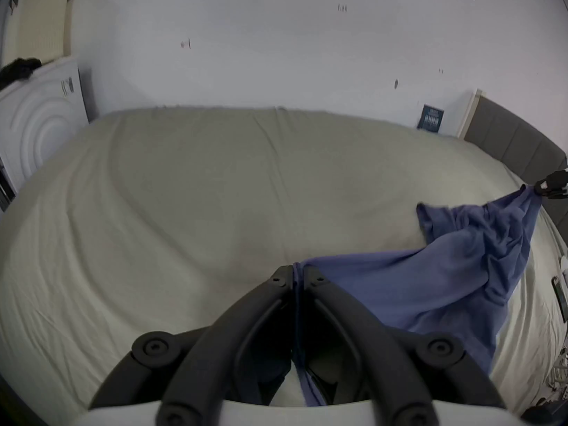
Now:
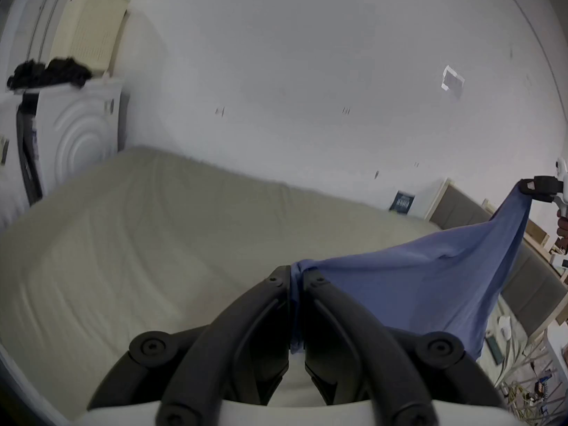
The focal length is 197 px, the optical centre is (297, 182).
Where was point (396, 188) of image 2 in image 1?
[421, 102]
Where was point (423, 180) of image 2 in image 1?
[450, 92]
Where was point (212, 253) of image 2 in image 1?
[164, 208]
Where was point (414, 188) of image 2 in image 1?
[441, 102]
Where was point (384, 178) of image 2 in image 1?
[405, 90]
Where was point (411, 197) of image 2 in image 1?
[440, 112]
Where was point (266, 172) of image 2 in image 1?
[257, 101]
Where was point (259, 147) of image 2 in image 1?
[242, 71]
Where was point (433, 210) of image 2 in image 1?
[467, 127]
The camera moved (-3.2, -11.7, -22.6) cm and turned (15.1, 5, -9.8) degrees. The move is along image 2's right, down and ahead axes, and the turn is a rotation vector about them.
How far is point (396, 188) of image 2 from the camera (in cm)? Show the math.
In image 1: (421, 102)
Lens distortion: too large to triangulate
Estimated depth ≈ 123.4 cm
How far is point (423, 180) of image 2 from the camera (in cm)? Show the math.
In image 1: (450, 92)
Lens distortion: too large to triangulate
Estimated depth ≈ 123.4 cm
